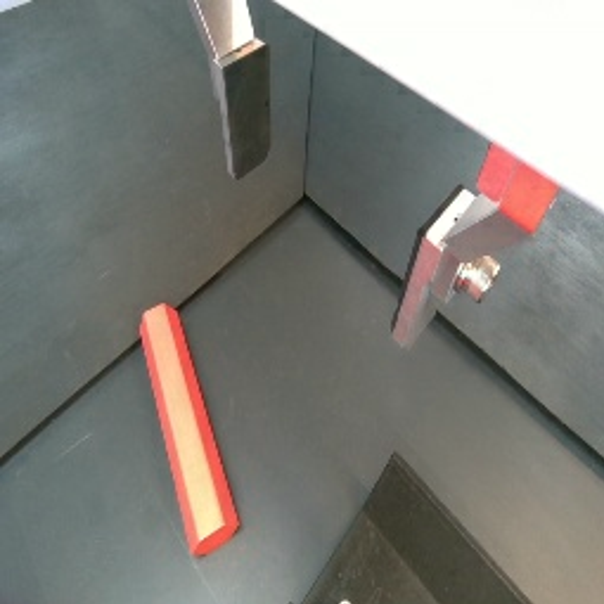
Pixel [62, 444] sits 28.5 cm from the camera.
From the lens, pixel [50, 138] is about 28.3 cm away.
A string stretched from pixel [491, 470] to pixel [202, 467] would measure 21.5 cm.
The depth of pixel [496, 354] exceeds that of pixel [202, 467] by 6.4 cm.
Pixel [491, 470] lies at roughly 28.2 cm from the camera.
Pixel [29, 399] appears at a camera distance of 28.0 cm.
